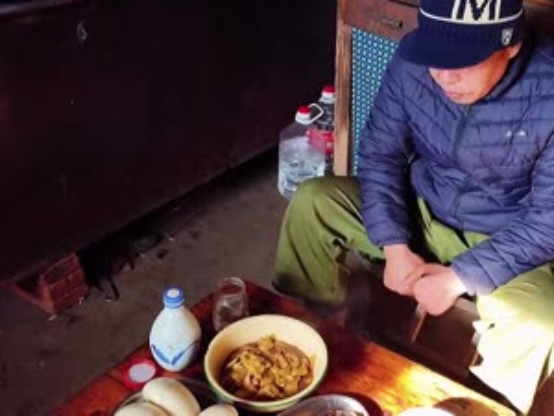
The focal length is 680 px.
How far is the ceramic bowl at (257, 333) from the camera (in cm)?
124.7
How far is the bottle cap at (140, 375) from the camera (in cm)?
120.1
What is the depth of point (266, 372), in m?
1.199
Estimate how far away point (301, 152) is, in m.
2.717
